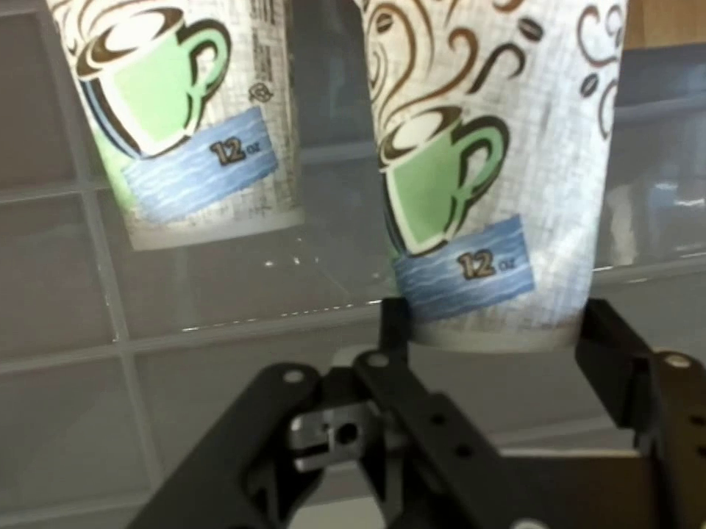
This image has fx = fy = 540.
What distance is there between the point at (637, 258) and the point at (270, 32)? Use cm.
approx 28cm
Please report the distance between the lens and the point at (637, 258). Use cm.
The depth is 34cm.
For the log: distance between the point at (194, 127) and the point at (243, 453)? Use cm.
My estimate is 10cm.
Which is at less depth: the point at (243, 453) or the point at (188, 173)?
The point at (243, 453) is closer.
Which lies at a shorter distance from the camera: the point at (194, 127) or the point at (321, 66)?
The point at (194, 127) is closer to the camera.
